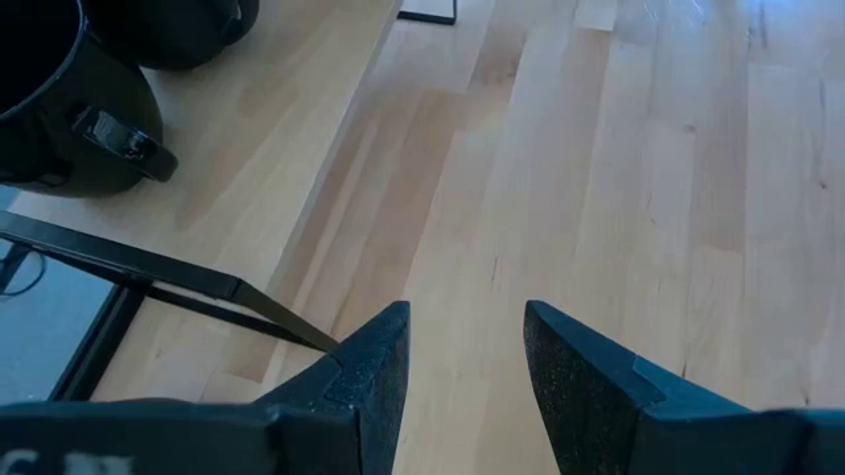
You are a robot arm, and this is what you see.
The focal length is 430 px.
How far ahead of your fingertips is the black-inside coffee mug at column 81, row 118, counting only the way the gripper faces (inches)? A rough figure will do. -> Around 5 in
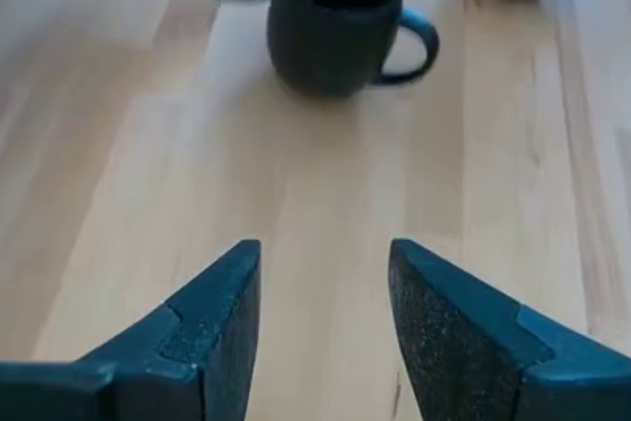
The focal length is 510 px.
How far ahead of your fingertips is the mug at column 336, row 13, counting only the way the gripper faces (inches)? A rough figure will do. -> Around 11 in
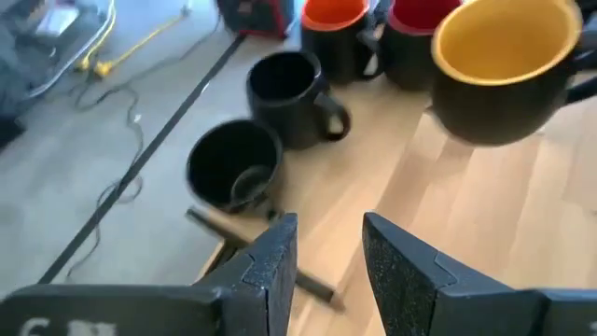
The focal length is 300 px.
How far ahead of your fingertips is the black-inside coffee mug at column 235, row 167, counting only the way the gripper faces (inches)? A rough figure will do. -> Around 11 in
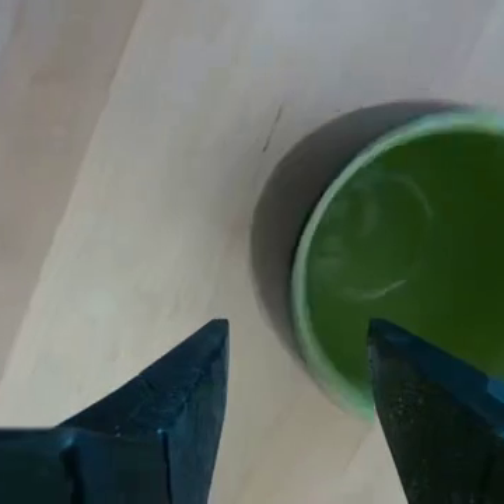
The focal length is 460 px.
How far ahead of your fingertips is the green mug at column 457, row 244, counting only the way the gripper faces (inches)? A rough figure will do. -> Around 3 in
